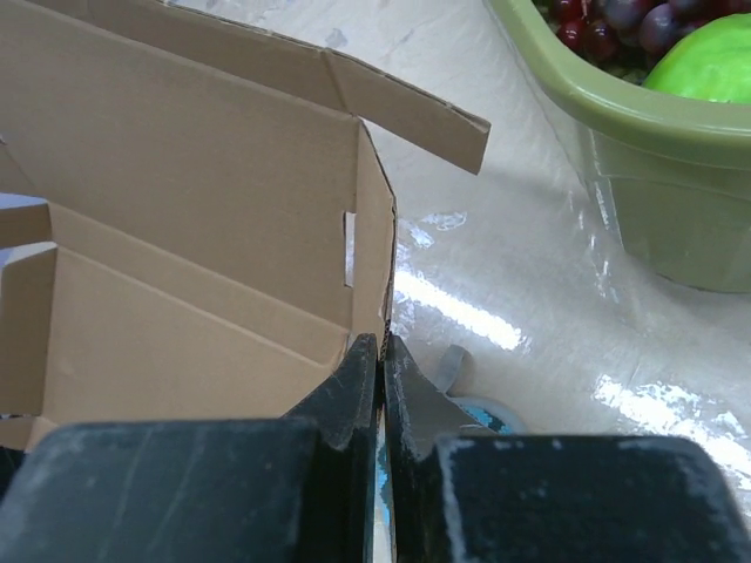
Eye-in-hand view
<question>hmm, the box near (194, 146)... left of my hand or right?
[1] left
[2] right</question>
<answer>[1] left</answer>
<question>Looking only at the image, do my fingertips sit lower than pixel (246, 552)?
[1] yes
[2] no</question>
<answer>[2] no</answer>
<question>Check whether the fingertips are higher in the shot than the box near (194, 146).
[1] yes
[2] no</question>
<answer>[2] no</answer>
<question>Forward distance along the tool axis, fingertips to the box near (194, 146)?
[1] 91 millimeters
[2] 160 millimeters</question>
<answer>[1] 91 millimeters</answer>
